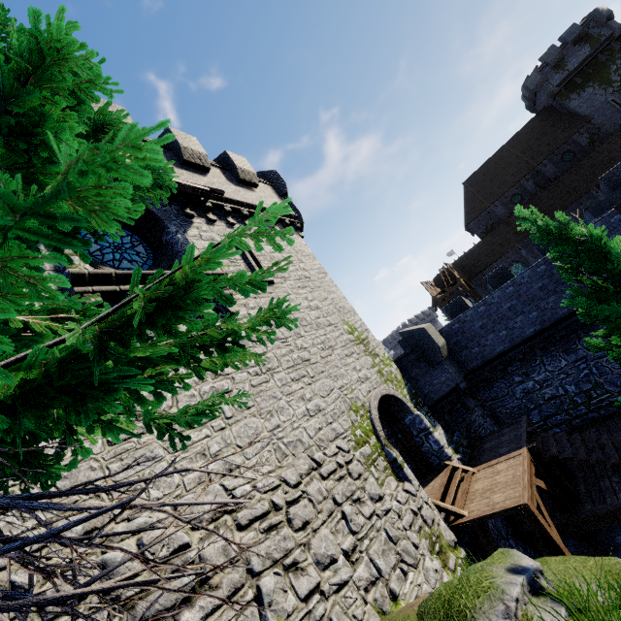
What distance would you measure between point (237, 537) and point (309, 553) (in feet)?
5.17

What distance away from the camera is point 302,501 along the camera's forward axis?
6680 mm

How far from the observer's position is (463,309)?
19.9 m

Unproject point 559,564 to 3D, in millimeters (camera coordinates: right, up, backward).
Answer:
(5836, -5950, -7281)

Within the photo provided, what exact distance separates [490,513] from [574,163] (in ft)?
135

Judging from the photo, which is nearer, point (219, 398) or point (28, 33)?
point (28, 33)

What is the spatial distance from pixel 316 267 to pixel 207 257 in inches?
581

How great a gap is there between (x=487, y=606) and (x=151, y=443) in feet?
18.3

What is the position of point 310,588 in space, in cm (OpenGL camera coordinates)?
(1, -486, -543)

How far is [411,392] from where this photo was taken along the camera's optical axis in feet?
45.9

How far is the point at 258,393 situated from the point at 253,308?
126 inches

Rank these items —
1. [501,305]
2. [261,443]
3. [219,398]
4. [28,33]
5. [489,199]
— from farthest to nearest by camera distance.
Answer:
[489,199] → [501,305] → [261,443] → [219,398] → [28,33]

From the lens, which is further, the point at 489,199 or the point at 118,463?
the point at 489,199

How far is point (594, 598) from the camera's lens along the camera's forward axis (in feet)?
8.36

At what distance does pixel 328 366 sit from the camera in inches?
439

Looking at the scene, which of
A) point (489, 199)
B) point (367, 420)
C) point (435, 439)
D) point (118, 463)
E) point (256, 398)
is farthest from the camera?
point (489, 199)

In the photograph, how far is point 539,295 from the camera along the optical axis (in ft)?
46.5

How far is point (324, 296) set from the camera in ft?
47.1

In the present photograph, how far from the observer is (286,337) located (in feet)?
34.9

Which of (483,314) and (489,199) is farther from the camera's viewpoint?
(489,199)

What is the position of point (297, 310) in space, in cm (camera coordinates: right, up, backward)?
(-9, 0, -221)

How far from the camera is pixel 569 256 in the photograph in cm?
572

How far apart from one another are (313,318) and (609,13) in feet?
152
